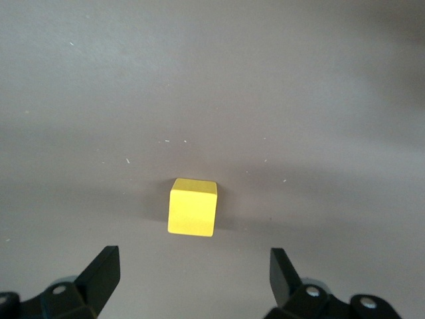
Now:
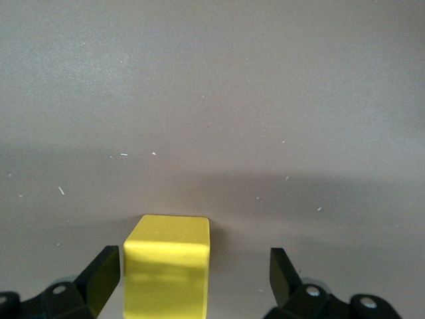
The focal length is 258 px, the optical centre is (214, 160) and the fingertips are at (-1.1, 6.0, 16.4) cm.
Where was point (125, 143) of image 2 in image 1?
[168, 134]
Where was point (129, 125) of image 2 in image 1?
[171, 123]
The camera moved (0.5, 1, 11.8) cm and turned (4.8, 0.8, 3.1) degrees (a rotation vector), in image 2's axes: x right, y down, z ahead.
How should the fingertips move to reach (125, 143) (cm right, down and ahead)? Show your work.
Same point in image 1: (168, 134)
Lens distortion: small
With the camera's turn undone = (168, 134) rotated by (-4.8, -0.8, -3.1) degrees = (164, 158)
Disparity in x = 164 - 125 = 39 px
Pixels from centre = 164 - 214 = -50 px
Depth = (focal length * move right - pixels from centre * move ahead) / disparity = (258 * 0.5 - (-50) * 11.8) / 39 = (129 - (-590)) / 39 = 719 / 39 = 18.4 cm
Right of the camera = (x - centre x) * depth / focal length = (125 - 214) * 18.4 / 258 = -6.3 cm
Down from the camera = (y - centre y) * depth / focal length = (143 - 160) * 18.4 / 258 = -1.2 cm
Offset = (right, down, depth) - fingertips = (-6.3, -1.2, 18.4) - (-1.1, 6.0, 16.4) = (-5.2, -7.2, 2.0) cm
Between the fingers? no
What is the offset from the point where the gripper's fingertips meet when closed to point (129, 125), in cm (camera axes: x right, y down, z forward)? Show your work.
Same point in image 1: (171, 123)
Lens distortion: small
With the camera's turn undone = (171, 123) rotated by (-4.8, -0.8, -3.1) degrees = (166, 147)
Disparity in x = 166 - 129 = 37 px
Pixels from centre = 166 - 214 = -48 px
Depth = (focal length * move right - pixels from centre * move ahead) / disparity = (258 * 0.5 - (-48) * 11.8) / 37 = (129 - (-566.4)) / 37 = 695.4 / 37 = 18.8 cm
Right of the camera = (x - centre x) * depth / focal length = (129 - 214) * 18.8 / 258 = -6.2 cm
Down from the camera = (y - centre y) * depth / focal length = (125 - 160) * 18.8 / 258 = -2.6 cm
Offset = (right, down, depth) - fingertips = (-6.2, -2.6, 18.8) - (-1.1, 6.0, 16.4) = (-5.1, -8.6, 2.4) cm
Between the fingers? no
